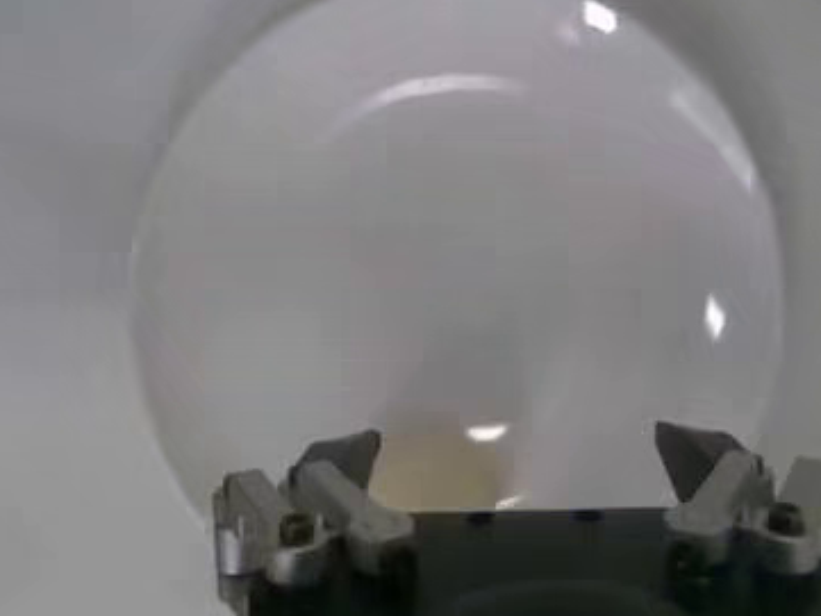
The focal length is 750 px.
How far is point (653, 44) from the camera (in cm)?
36.7
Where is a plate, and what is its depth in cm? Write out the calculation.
Position in the image: (453, 239)
Edge pixels: (135, 238), (776, 238)
Span in the image = 776 - 135 = 641 px
True span ≈ 31.1 cm
Distance = focal length · true span / span in the image = 750 · 31.1 / 641 = 36.4 cm
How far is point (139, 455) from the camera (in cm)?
36.1
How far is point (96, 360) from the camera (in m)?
0.355
